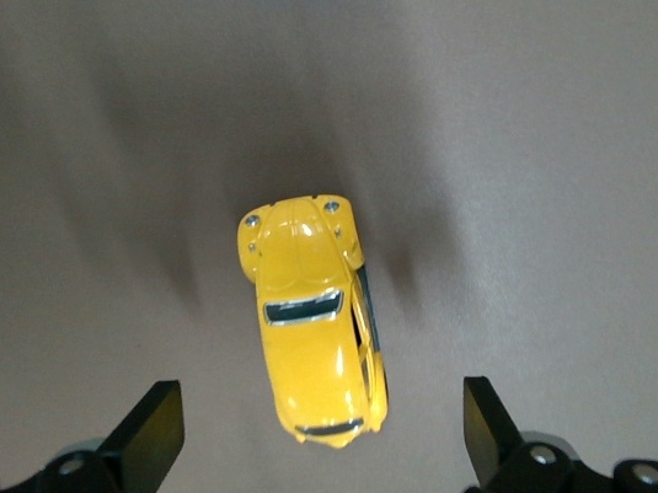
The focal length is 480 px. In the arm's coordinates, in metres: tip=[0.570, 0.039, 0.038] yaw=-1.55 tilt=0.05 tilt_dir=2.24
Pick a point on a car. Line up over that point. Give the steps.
Car: pixel (311, 320)
Spot straight below the gripper: (324, 382)
Gap right in the picture ~ -0.004 m
Gap up in the picture ~ 0.023 m
Picture right, in the arm's axes = (cos(yaw), sin(yaw)) = (cos(-1.55), sin(-1.55)) = (0.021, -1.000)
Picture up, in the arm's axes = (-sin(yaw), cos(yaw)) = (1.000, 0.021)
Move = gap right * picture right + gap up * picture up = -0.004 * (0.021, -1.000) + 0.023 * (1.000, 0.021) = (0.023, 0.004) m
Goal = tip + move = (0.570, 0.039) + (0.023, 0.004) = (0.593, 0.043) m
Length of the move = sqrt(0.023**2 + 0.004**2) = 0.023 m
Already lined up (within 0.02 m)? 0.023 >= 0.02, so no
